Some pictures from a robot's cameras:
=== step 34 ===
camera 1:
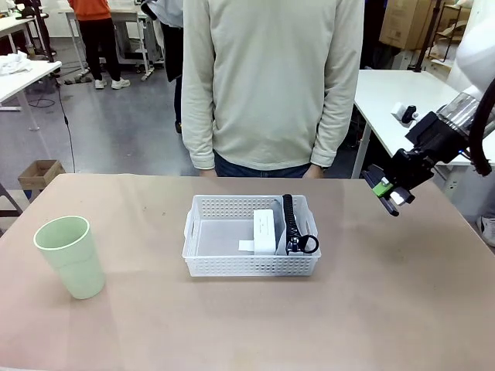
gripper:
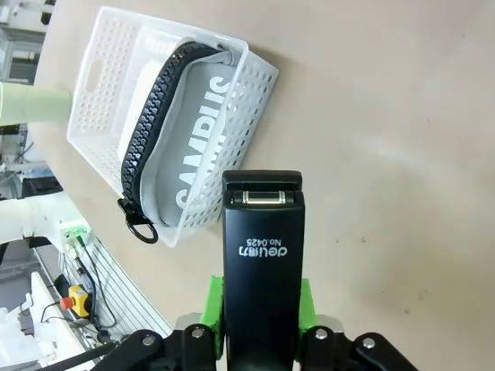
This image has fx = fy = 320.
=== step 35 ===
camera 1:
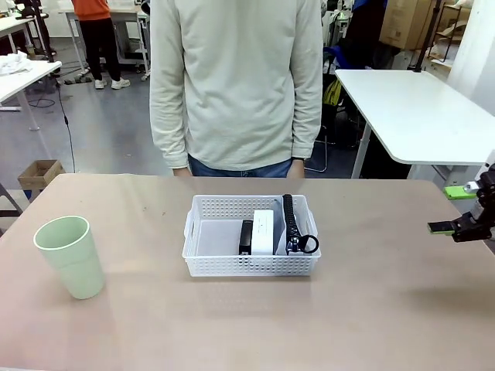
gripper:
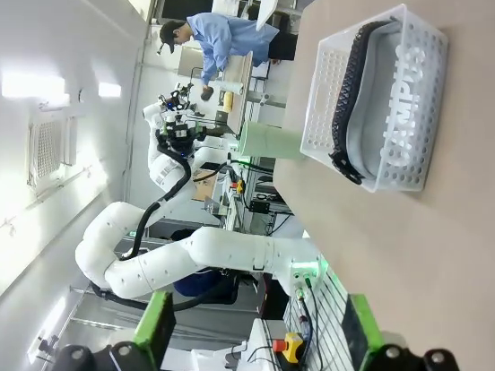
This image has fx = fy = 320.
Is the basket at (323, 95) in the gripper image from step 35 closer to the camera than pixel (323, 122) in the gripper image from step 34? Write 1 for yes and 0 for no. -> 0
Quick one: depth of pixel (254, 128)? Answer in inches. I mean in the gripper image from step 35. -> about 29.6 inches
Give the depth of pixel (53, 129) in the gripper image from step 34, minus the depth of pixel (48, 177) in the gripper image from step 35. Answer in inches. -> -78.3 inches
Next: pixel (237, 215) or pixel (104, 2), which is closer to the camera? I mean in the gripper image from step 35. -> pixel (237, 215)
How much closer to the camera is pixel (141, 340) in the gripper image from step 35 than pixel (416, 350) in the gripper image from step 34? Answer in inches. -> 6.4 inches
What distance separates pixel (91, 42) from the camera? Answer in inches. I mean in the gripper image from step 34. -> about 15.9 inches
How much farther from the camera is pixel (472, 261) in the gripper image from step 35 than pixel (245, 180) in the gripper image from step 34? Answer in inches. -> 5.4 inches
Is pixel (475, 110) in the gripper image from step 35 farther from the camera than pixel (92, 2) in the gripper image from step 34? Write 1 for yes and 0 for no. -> 0
